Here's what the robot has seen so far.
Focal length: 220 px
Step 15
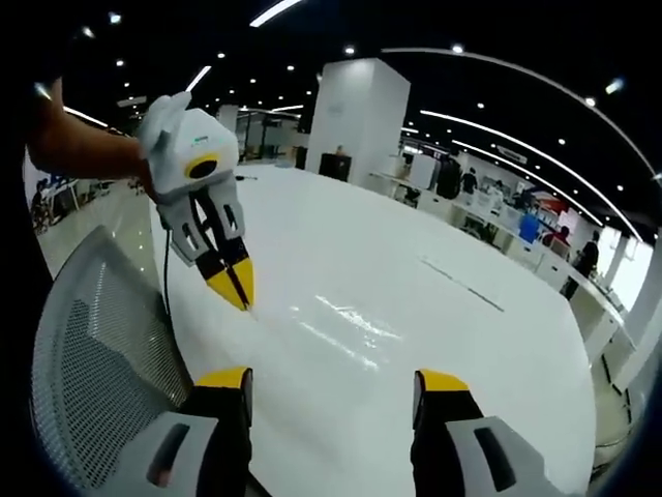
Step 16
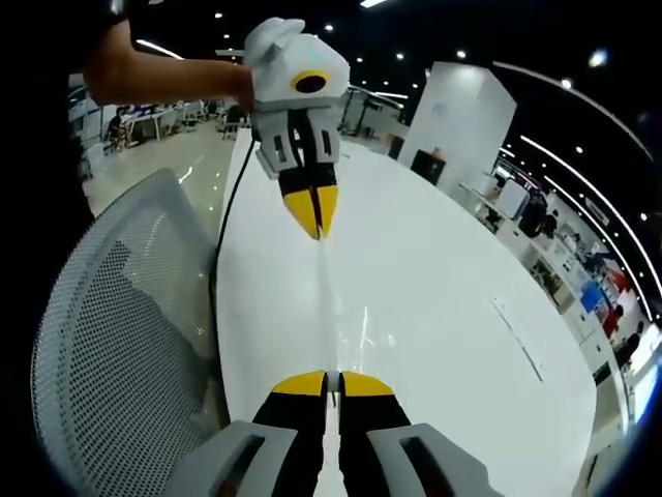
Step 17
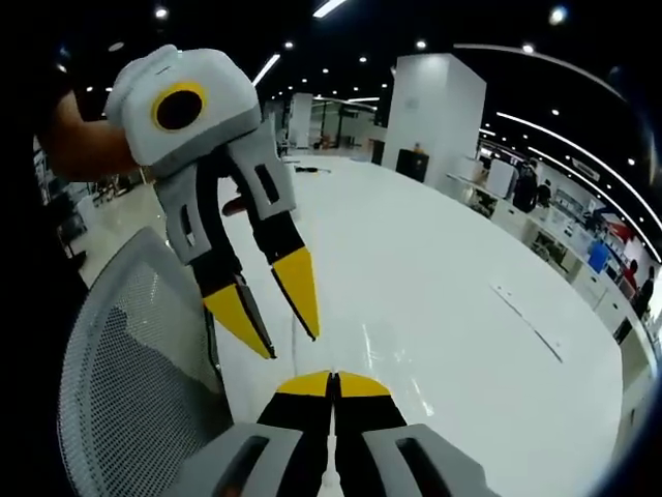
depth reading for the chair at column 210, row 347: 26 cm.
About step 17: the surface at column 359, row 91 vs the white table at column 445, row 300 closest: The white table at column 445, row 300.
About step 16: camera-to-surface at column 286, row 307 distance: 29 cm.
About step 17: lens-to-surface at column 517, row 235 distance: 152 cm.
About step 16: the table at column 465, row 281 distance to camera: 48 cm.
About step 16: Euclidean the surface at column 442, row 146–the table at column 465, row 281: 229 cm.
